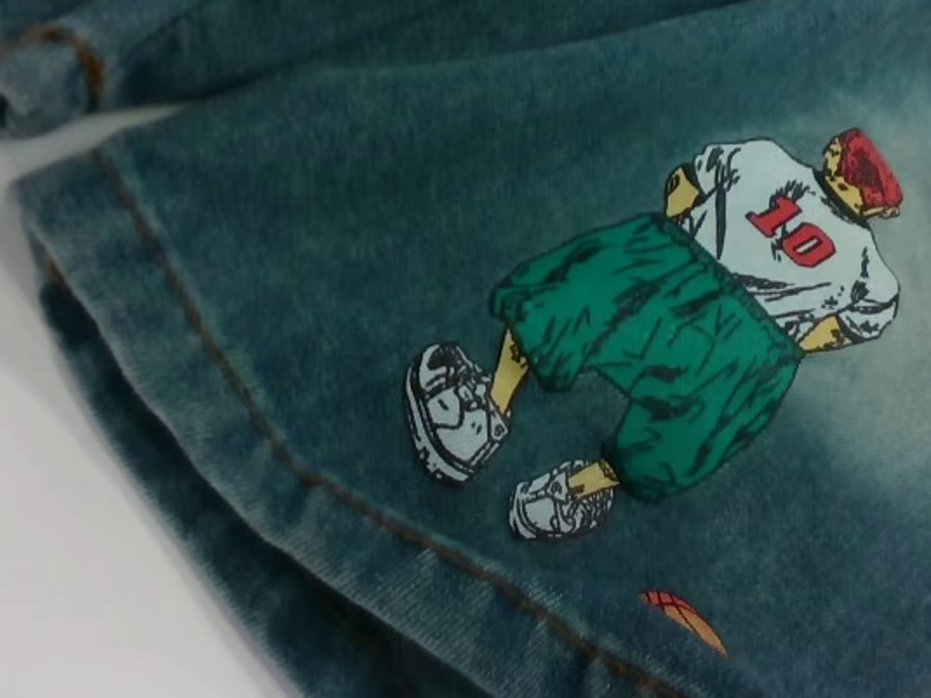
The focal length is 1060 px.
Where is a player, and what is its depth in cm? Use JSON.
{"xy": [695, 305], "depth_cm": 23.9}
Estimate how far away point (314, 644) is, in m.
0.183
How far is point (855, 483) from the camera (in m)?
0.247
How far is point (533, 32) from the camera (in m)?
0.242
